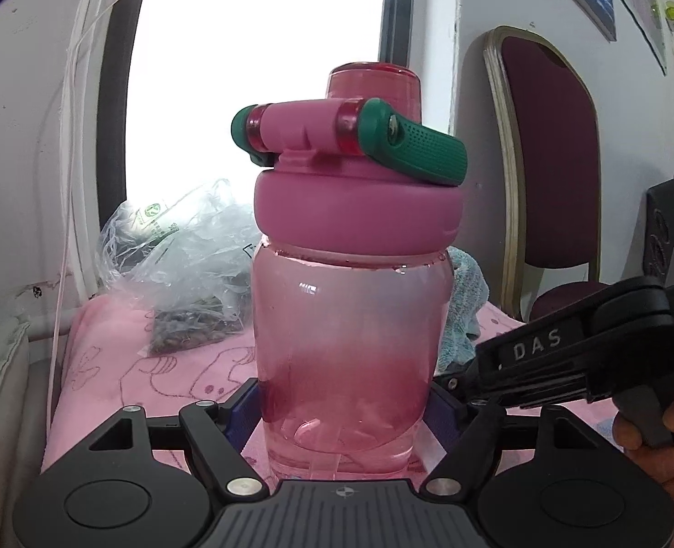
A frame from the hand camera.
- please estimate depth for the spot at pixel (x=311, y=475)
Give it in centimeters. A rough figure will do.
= 11
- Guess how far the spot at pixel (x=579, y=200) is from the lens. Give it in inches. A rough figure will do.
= 20
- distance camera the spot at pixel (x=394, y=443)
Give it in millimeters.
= 109
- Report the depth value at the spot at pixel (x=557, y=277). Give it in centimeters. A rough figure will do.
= 53
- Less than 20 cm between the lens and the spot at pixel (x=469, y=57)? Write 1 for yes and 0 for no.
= 0
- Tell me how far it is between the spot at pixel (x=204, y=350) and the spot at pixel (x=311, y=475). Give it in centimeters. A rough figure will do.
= 16
